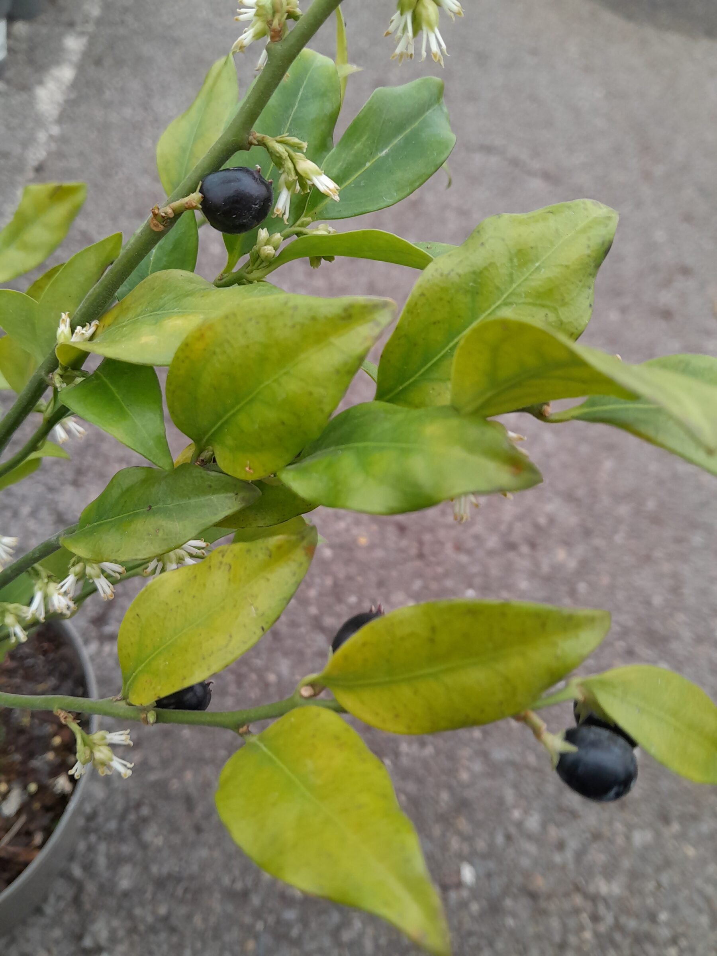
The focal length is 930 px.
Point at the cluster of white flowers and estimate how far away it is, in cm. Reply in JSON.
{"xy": [294, 171], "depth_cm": 11.8}
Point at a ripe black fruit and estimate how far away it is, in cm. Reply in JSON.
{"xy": [598, 764], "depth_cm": 11.5}
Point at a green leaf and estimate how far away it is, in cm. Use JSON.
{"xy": [458, 661], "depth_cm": 10.3}
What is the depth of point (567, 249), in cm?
11.6
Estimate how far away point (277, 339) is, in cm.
10.3
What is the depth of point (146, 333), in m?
0.115
